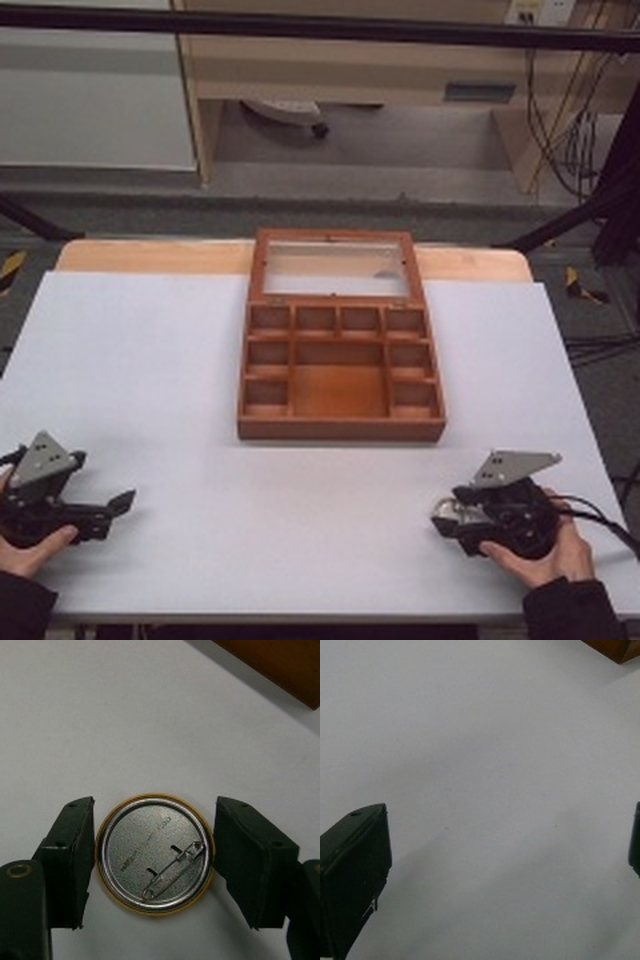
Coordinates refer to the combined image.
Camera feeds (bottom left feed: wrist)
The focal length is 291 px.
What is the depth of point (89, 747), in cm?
13.6
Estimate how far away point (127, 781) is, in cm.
12.8
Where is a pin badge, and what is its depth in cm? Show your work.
Location: (153, 852)
Opposite edges: (156, 793), (156, 915)
Apparent size = 915 - 793 = 122 px
Physical size: about 3.8 cm
Depth = focal length * physical size / apparent size = 291 * 3.8 / 122 = 9.1 cm
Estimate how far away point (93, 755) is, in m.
0.13
